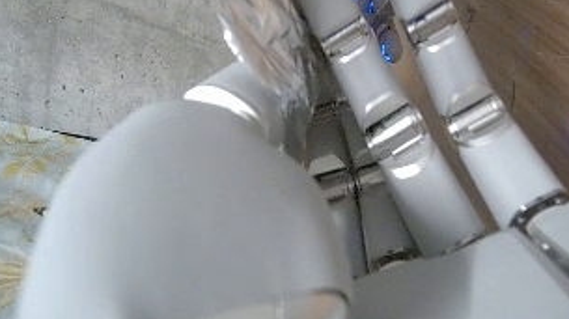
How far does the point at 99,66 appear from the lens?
3.037ft

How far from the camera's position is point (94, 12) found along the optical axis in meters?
0.866

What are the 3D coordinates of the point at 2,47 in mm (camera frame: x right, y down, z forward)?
(-545, -203, 907)

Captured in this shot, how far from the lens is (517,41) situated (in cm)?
29.7

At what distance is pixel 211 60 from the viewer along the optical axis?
0.917 m

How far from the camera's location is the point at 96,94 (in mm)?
959

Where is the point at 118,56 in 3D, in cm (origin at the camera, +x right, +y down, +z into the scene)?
(-33.4, -19.5, 91.4)

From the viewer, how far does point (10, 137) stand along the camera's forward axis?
0.806 meters

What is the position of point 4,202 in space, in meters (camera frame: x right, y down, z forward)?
(-0.407, 0.059, 0.681)

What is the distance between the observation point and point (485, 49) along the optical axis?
1.095 feet

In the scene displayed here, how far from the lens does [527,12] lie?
29.5 centimetres

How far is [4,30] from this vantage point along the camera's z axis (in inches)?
34.95
